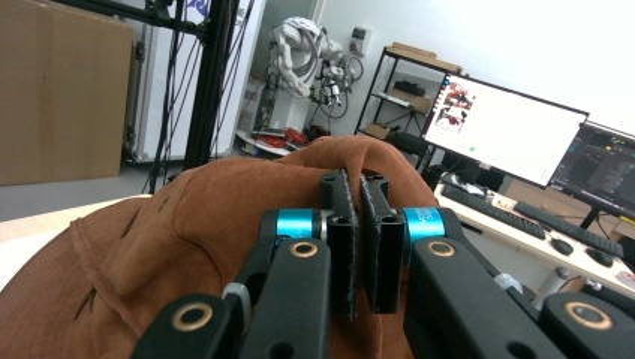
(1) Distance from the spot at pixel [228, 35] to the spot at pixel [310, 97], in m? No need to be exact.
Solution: About 1.7 meters.
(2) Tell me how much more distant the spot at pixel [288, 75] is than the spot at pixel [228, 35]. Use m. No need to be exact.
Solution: About 1.4 meters.
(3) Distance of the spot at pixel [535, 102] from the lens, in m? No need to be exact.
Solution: About 1.4 meters.
